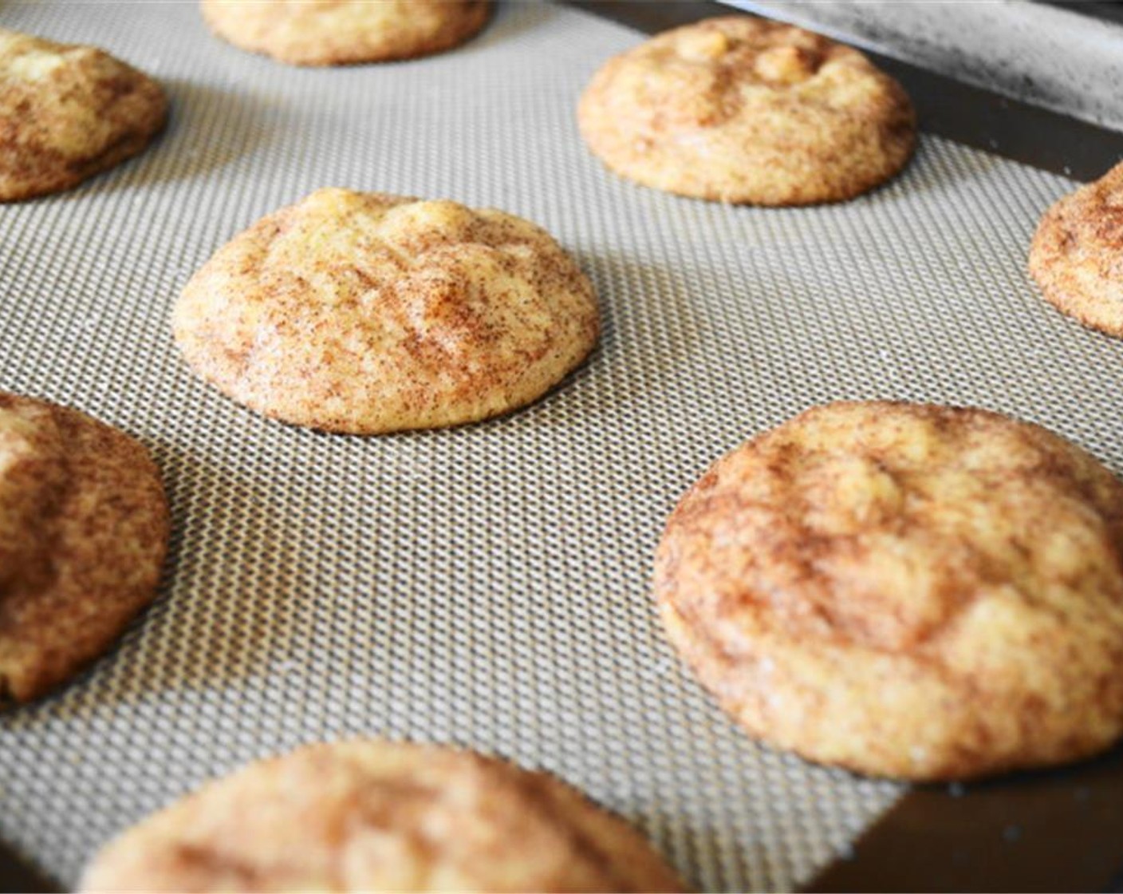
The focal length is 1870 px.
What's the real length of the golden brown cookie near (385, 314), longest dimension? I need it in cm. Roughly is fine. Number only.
7

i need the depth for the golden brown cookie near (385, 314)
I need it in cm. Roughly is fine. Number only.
32

